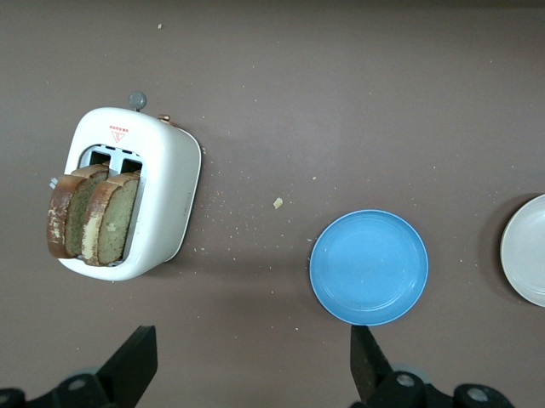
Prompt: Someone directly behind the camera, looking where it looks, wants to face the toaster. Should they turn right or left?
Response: left

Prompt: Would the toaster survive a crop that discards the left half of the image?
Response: no

